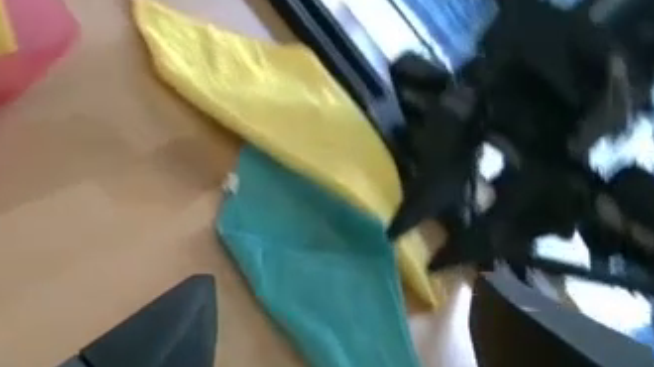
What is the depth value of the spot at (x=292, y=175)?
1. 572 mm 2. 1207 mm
1
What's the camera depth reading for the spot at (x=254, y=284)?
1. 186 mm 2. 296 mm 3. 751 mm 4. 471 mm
4
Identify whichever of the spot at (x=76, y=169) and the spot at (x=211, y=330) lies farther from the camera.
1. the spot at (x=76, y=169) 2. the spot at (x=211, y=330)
1
